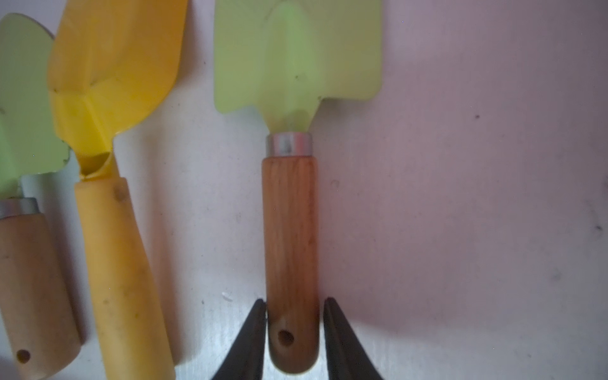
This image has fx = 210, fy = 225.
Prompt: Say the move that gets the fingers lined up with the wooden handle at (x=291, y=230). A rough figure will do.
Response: Roughly 0 centimetres to the left and 4 centimetres up.

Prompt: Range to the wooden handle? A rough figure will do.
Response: 8 centimetres.

